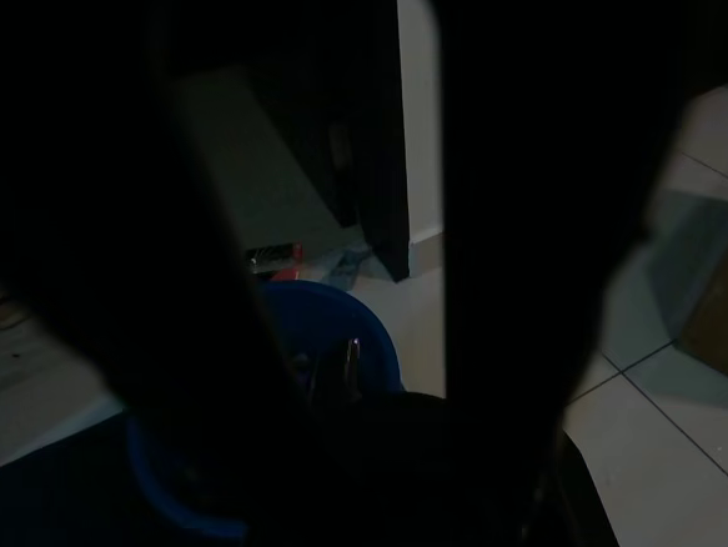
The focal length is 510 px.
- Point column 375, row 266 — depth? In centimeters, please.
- about 93.3 cm
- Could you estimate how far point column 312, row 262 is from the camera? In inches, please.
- about 37.4 in
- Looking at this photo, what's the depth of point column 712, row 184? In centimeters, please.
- about 98.5 cm
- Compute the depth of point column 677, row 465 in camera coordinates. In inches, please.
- about 26.9 in
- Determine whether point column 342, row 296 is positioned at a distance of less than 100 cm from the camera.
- yes
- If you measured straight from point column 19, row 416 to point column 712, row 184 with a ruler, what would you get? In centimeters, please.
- about 131.9 cm
